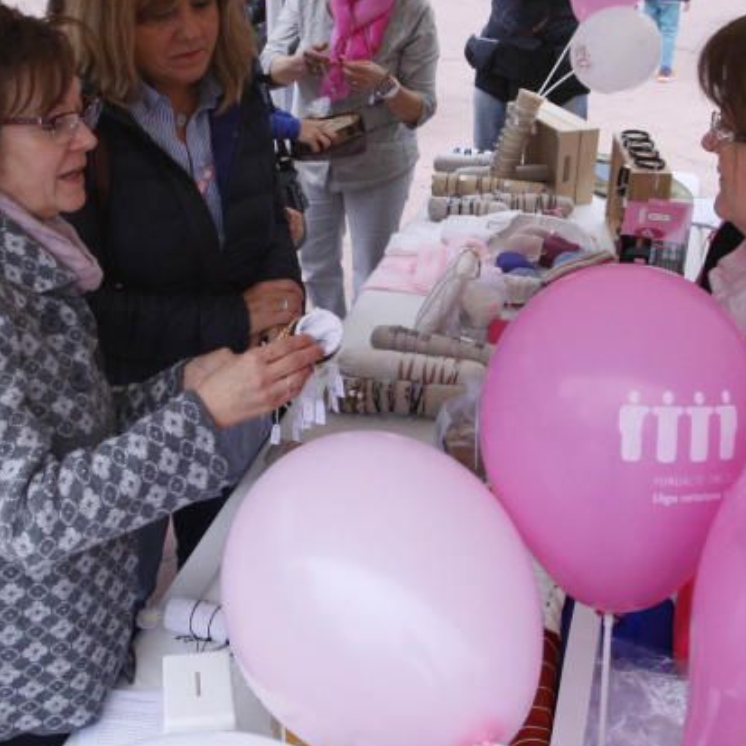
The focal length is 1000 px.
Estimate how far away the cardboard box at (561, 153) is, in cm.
319.5
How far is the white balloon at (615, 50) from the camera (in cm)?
288.9
